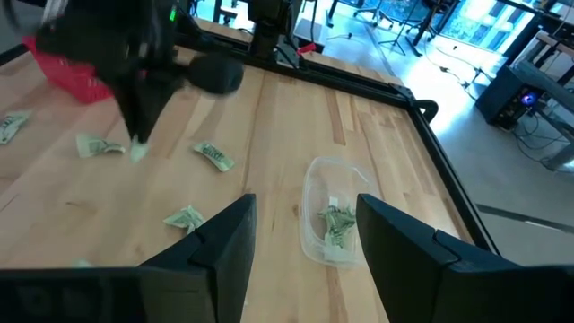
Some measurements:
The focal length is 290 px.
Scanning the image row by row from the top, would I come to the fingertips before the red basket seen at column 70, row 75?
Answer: no
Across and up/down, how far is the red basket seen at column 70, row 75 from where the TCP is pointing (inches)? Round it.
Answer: left 11 inches, then up 1 inch
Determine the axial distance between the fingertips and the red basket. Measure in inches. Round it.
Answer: 12 inches
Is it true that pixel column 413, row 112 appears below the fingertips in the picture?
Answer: no
